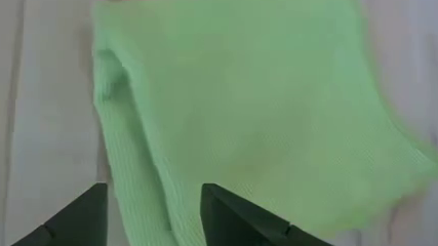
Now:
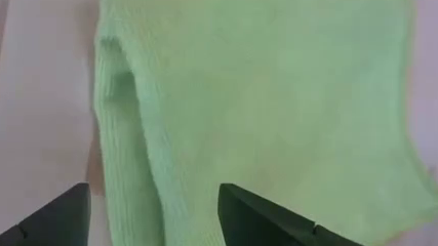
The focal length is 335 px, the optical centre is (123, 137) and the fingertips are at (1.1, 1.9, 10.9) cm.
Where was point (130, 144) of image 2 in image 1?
[129, 133]
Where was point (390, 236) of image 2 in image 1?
[392, 201]
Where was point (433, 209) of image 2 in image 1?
[431, 171]
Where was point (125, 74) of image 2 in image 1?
[119, 76]
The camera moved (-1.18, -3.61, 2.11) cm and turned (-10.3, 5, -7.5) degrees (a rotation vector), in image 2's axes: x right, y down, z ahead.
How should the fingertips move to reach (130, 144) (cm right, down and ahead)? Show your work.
Same point in image 1: (129, 133)
Lens distortion: small
With the camera's turn undone = (129, 133) rotated by (10.3, -5, 7.5) degrees = (104, 71)
Disparity in y = 71 - 144 = -73 px
Pixels from centre = 71 - 137 = -66 px
Depth = (focal length * move down - pixels from centre * move ahead) / disparity = (335 * (-3.61) - (-66) * 2.11) / (-73) = (-1209.35 - (-139.26)) / (-73) = -1070.09 / (-73) = 14.7 cm
Right of the camera = (x - centre x) * depth / focal length = (130 - 123) * 14.7 / 335 = 0.3 cm
Down from the camera = (y - centre y) * depth / focal length = (144 - 137) * 14.7 / 335 = 0.3 cm
Offset = (right, down, depth) - fingertips = (0.3, 0.3, 14.7) - (1.1, 1.9, 10.9) = (-0.8, -1.6, 3.8) cm
Is that point where the fingertips would close? no
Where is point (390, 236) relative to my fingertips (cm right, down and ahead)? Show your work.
Same point in image 1: (392, 201)
Lens distortion: small
With the camera's turn undone = (392, 201) rotated by (10.3, -5, 7.5) degrees = (335, 168)
Disparity in y = 168 - 236 = -68 px
Pixels from centre = 168 - 137 = 31 px
Depth = (focal length * move down - pixels from centre * move ahead) / disparity = (335 * (-3.61) - 31 * 2.11) / (-68) = (-1209.35 - 65.41) / (-68) = -1274.76 / (-68) = 18.7 cm
Right of the camera ~ 15.1 cm
Down from the camera ~ 5.6 cm
Offset = (right, down, depth) - fingertips = (15.1, 5.6, 18.7) - (1.1, 1.9, 10.9) = (14.0, 3.7, 7.8) cm
Is that point where the fingertips would close? no
